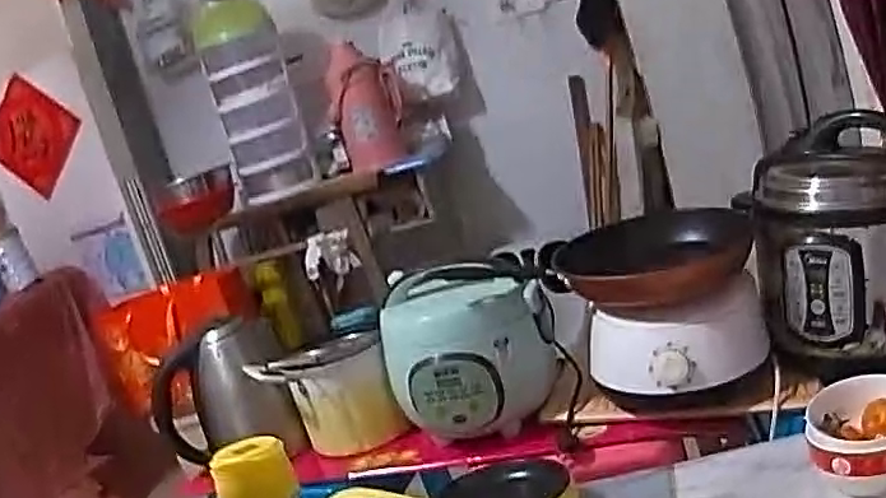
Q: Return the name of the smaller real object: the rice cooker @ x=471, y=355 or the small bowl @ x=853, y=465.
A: The small bowl.
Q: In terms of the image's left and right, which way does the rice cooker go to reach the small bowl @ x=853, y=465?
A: Right.
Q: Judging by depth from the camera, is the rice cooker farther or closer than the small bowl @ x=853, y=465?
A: Farther.
